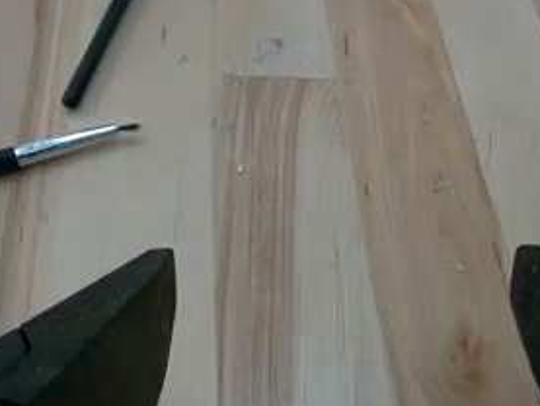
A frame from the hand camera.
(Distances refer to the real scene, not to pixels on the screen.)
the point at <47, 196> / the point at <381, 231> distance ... 4 in
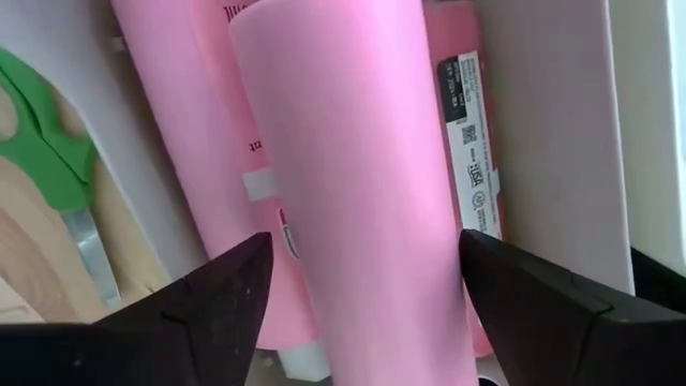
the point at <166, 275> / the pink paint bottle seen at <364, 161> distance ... 3 in
